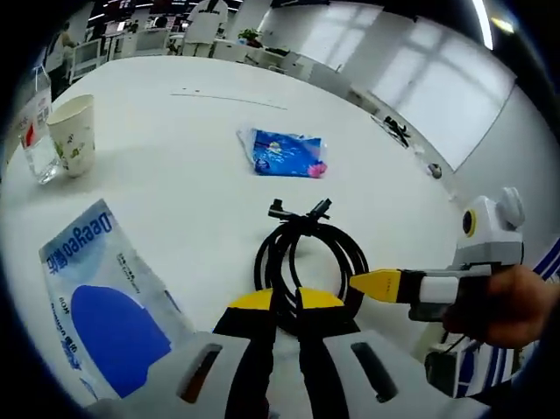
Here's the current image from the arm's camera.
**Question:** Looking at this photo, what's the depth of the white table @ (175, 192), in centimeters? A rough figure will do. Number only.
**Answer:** 17

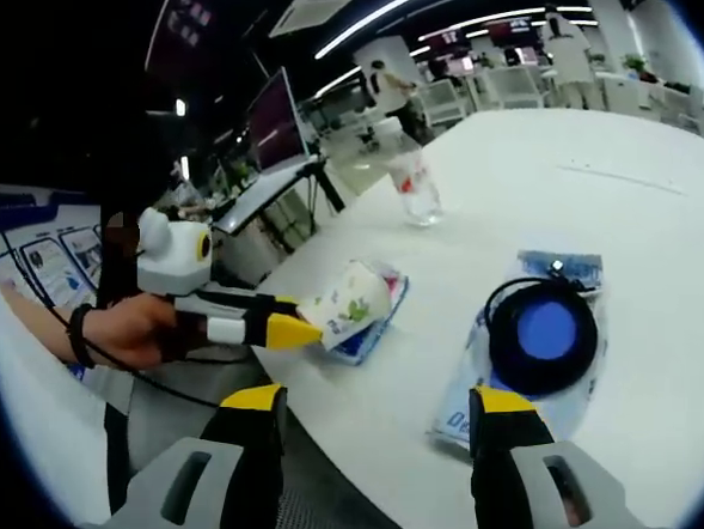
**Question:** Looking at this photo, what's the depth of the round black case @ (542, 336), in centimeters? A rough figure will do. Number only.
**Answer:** 16

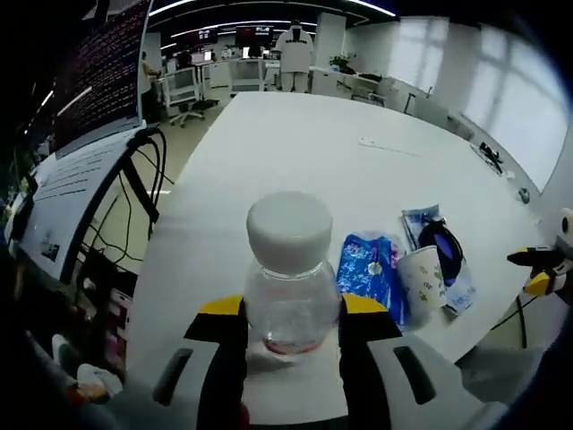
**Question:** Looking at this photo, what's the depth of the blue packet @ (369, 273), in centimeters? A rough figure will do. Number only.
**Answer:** 23

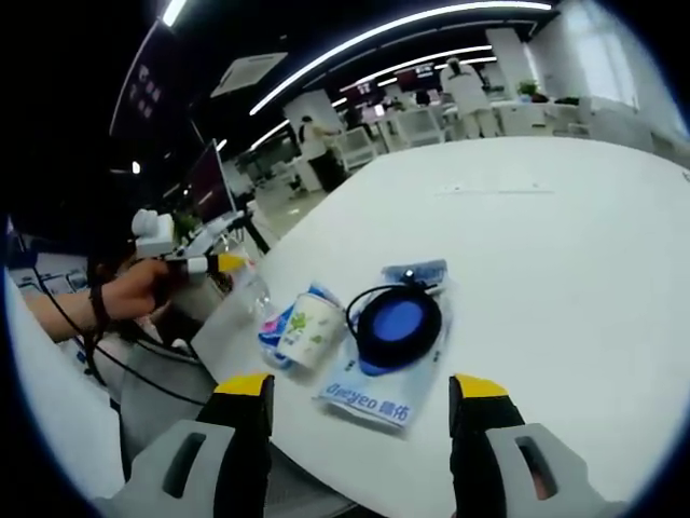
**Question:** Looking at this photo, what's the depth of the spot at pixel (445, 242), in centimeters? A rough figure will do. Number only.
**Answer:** 36

